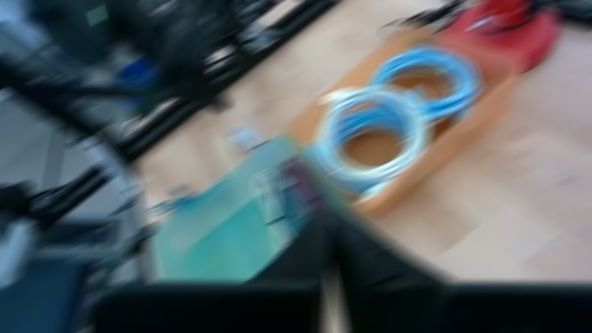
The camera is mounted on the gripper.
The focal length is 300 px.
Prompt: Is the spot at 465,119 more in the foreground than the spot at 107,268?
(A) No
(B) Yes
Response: (B)

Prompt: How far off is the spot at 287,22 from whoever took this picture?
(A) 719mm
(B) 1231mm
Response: (A)

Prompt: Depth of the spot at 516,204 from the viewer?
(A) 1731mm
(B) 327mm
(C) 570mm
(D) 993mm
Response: (B)

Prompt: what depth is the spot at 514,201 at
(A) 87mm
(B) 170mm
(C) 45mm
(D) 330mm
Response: (D)

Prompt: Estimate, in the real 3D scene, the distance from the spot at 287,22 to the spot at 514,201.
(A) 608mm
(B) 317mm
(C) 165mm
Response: (A)

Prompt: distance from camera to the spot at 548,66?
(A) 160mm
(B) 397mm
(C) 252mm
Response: (B)

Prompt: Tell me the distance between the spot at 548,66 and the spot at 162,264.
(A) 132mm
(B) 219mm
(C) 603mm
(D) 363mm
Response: (C)

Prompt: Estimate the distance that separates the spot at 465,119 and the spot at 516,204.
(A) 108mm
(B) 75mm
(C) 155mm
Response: (A)

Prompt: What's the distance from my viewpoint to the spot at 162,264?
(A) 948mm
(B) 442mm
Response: (B)

